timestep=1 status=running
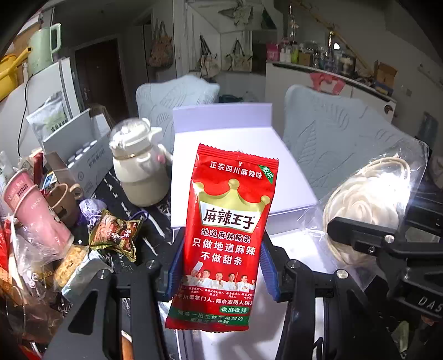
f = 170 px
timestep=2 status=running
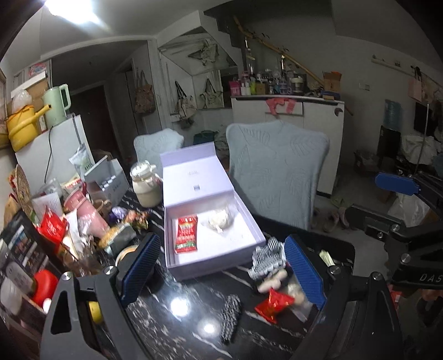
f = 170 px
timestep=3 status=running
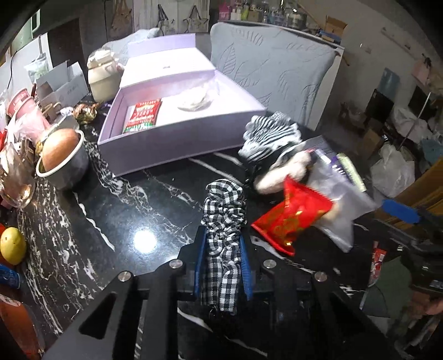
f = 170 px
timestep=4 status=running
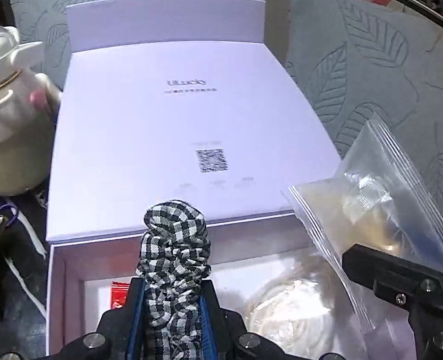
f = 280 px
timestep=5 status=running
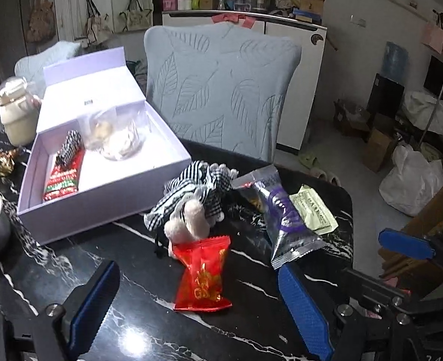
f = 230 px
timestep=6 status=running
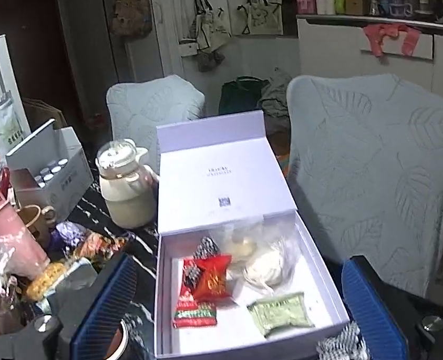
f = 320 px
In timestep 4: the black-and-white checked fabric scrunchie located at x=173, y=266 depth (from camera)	10.5 centimeters
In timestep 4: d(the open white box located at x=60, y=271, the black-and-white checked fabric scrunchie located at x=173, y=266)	8.9 centimeters
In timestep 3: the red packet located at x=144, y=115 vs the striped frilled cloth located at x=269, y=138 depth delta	10.8 centimeters
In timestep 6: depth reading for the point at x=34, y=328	7.2 centimeters
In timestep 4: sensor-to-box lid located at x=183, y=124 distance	20.7 centimeters
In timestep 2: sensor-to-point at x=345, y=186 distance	164.4 centimeters
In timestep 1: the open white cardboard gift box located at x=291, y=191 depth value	25.0 centimeters
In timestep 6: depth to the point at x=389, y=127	59.7 centimeters
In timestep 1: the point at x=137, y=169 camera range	25.1 centimeters
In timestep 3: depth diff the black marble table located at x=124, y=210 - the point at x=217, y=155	-5.8 centimeters
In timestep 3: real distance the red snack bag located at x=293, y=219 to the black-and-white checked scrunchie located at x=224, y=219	6.4 centimeters
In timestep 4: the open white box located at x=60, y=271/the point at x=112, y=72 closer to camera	The open white box located at x=60, y=271
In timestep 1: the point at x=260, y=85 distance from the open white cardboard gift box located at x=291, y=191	186.1 centimeters
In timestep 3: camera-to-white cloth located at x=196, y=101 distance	28.9 centimeters
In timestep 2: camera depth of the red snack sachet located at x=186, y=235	44.4 centimeters
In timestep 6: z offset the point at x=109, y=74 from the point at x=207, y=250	264.0 centimeters
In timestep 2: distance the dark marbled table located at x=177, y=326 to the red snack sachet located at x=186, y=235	24.9 centimeters
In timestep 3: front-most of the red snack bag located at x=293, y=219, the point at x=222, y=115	The red snack bag located at x=293, y=219
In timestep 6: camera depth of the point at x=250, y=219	50.0 centimeters
